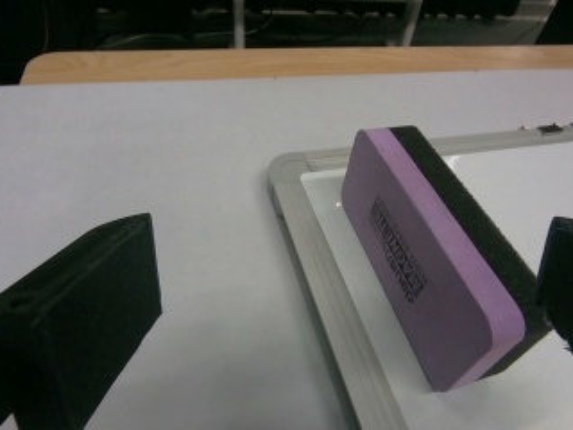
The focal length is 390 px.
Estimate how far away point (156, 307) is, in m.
0.086
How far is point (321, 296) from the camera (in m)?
0.170
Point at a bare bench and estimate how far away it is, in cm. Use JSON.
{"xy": [128, 151], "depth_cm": 23.6}
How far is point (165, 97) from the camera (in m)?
0.279
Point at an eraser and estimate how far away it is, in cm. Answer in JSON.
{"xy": [432, 269], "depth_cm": 14.0}
